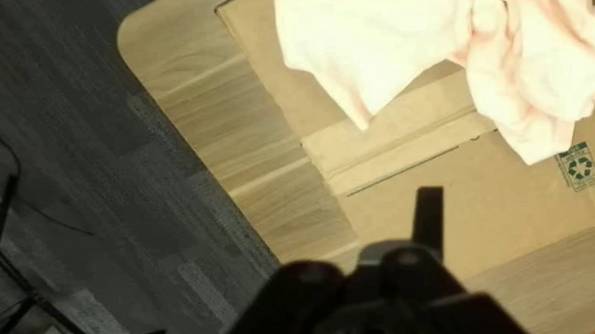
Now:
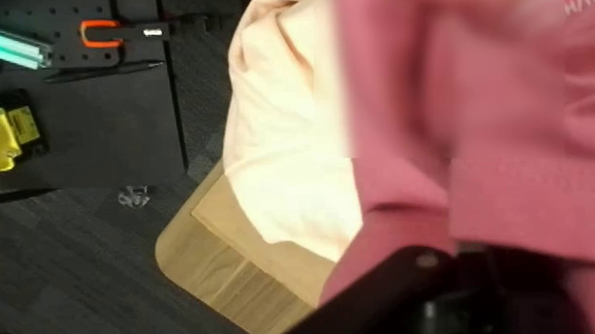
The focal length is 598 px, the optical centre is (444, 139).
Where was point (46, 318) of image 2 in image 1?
out of view
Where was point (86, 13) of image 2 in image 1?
out of view
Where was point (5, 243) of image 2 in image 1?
out of view
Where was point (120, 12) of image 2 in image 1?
out of view
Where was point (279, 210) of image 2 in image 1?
[309, 40]
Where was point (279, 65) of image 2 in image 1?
out of view
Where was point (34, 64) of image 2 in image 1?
out of view
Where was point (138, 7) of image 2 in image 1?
out of view
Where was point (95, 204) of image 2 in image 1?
out of view
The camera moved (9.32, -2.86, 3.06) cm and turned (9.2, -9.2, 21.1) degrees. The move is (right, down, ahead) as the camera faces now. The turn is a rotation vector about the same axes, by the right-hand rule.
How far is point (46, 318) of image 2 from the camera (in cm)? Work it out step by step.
Match in image 1: out of view, so can't triangulate
Depth by eye ≈ 166.8 cm
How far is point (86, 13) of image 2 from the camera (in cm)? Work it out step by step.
Match in image 1: out of view, so can't triangulate
Depth by eye ≈ 65.6 cm
